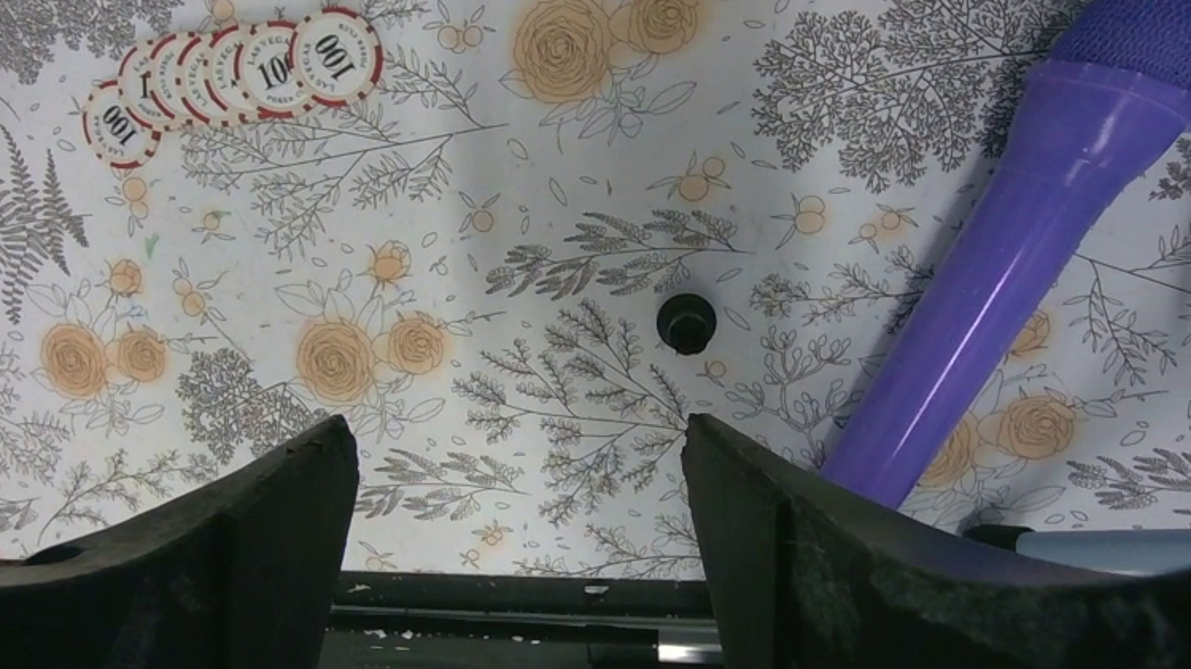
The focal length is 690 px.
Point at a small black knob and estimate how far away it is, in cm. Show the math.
Location: (687, 320)
Edges: (666, 343), (708, 302)
Size in pixels = √((708 - 666)² + (343 - 302)²) = 59 px
Physical size ≈ 2.4 cm
Depth = focal length × physical size / size in pixels = 690 × 2.4 / 59 = 28.1 cm
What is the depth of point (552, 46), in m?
0.28
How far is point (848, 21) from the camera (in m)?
0.26
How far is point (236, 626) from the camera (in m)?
0.09
